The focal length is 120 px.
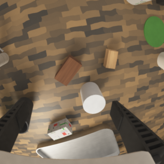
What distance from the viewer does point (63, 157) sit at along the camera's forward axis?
17.78 inches

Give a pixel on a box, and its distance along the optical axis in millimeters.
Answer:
(60, 129), 320 millimeters

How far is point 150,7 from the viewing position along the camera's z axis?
0.245 metres

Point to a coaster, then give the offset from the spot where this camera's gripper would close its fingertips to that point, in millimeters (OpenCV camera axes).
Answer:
(154, 31), offset (228, -169, 157)

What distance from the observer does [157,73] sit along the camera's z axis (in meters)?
0.330

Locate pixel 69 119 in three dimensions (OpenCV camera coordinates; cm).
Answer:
(-3.7, 11.9, 36.0)

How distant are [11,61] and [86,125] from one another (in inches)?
12.25

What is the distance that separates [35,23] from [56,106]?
0.776ft

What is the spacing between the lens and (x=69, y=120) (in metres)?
0.361

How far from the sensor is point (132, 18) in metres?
0.257

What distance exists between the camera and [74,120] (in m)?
0.365

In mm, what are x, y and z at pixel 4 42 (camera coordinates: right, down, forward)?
(-197, -105, 242)

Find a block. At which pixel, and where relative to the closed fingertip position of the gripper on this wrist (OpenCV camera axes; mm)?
[68, 70], offset (-19, -53, 147)

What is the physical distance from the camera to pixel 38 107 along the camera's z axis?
33.1cm

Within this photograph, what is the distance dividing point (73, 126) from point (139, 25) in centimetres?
36.9

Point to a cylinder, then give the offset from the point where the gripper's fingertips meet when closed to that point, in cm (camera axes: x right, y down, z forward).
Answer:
(92,98), offset (3.5, 0.9, 14.0)

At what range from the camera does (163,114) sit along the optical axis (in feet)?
1.370

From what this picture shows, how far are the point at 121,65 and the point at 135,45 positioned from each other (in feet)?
0.228
